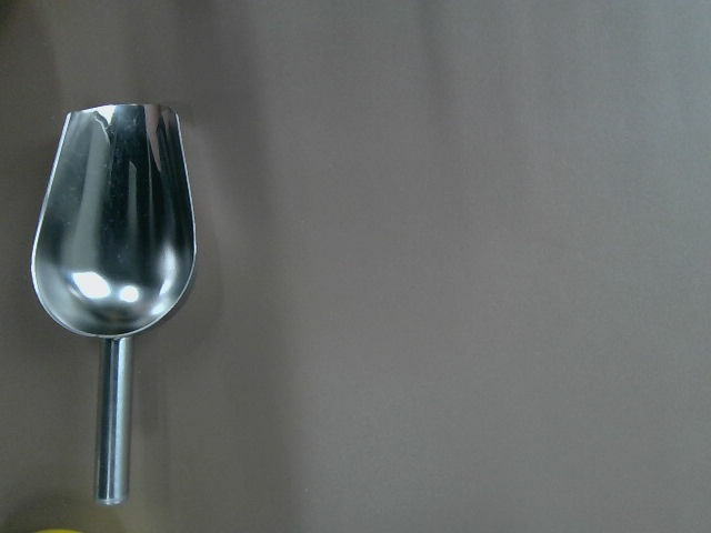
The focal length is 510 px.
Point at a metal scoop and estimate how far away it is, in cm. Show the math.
Location: (114, 239)
Opposite edges: (33, 283), (168, 312)
Apparent span = √((168 - 33)² + (312 - 283)²) = 138 px
True span ≈ 7.9 cm
Depth = focal length × true span / apparent span = 510 × 7.9 / 138 = 29.2 cm
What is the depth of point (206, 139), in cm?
33.7
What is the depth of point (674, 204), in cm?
33.0
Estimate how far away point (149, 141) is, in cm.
32.4
